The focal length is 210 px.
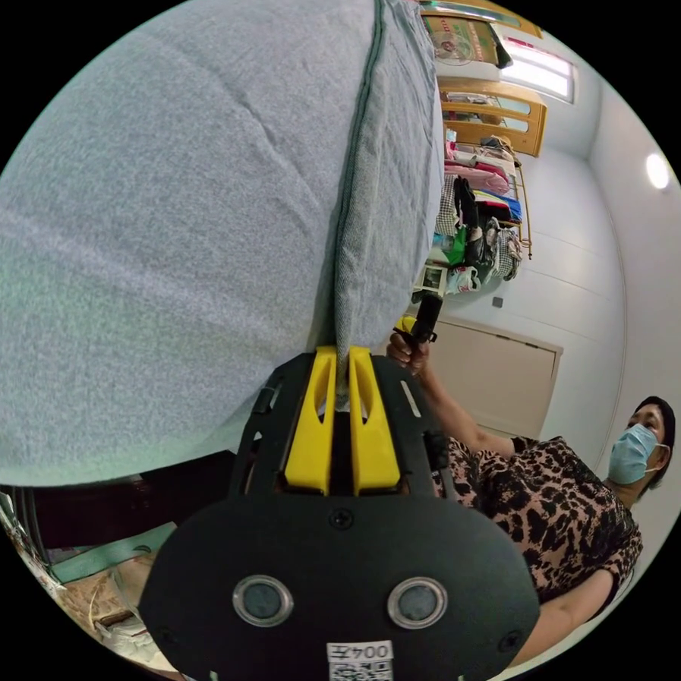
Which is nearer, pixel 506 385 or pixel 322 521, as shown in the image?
pixel 322 521

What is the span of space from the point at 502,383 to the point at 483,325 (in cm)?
58.7

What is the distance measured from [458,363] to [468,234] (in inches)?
45.66

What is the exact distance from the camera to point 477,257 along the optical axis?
1477 mm

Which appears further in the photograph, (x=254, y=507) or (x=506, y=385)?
(x=506, y=385)

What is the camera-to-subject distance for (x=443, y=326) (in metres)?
1.97

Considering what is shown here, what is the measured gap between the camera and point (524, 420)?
149.9cm

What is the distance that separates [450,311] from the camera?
6.389 ft

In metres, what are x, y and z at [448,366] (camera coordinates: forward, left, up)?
(1.904, -1.035, -0.238)

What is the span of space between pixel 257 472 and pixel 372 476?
3.7 centimetres

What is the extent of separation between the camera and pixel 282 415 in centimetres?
7.8

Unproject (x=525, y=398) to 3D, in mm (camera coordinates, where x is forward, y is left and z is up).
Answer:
(1525, -1750, -523)

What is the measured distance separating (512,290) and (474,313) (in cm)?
47.7

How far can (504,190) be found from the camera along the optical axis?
4.645ft

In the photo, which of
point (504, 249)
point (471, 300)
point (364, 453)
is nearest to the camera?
point (364, 453)

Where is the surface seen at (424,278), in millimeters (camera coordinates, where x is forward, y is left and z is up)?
(1844, -768, 576)

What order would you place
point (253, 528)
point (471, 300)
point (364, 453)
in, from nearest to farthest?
point (253, 528)
point (364, 453)
point (471, 300)

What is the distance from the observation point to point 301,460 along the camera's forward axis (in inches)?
2.51

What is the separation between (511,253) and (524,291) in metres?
0.54

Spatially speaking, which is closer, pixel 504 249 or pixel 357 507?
pixel 357 507

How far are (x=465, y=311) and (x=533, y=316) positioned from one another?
2.380ft

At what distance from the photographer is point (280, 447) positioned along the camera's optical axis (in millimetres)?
66

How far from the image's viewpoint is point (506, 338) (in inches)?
66.33
